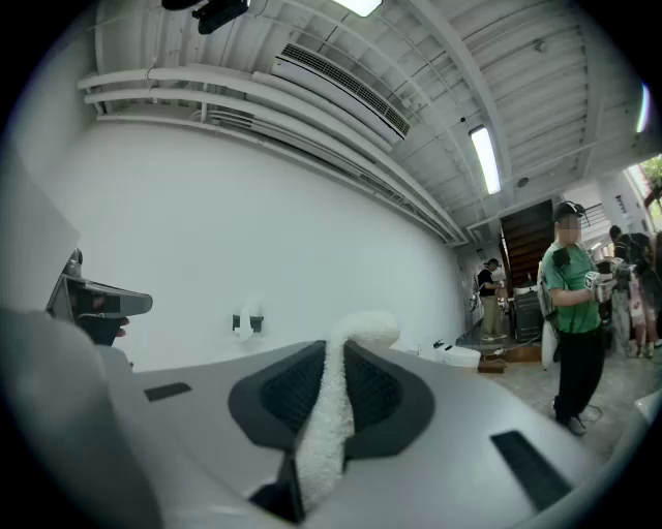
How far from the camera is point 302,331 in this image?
39.76 inches

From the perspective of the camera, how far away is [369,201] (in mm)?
1800

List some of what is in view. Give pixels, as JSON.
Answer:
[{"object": "white cloth", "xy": [330, 414]}, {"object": "green shirt", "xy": [576, 318]}]

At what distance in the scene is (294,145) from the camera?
1225 mm

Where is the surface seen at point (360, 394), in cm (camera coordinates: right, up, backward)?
(1.7, -8.1, -8.0)

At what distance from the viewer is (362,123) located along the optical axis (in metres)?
1.066

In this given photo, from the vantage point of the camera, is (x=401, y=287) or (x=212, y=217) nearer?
(x=212, y=217)

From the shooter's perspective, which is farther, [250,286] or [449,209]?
[449,209]

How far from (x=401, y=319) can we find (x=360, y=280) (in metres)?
0.744

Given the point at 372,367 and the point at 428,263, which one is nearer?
the point at 372,367

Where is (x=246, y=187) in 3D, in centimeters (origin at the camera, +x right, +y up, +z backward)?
(-64.9, 57.4, -100.4)

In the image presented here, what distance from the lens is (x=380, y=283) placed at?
155.4cm

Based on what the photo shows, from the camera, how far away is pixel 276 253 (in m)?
1.038

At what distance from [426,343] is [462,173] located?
2288 millimetres

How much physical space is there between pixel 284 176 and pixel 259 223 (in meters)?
0.532

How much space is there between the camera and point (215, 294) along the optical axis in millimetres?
767

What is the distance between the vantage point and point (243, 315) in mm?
743

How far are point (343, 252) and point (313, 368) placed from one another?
1306 mm
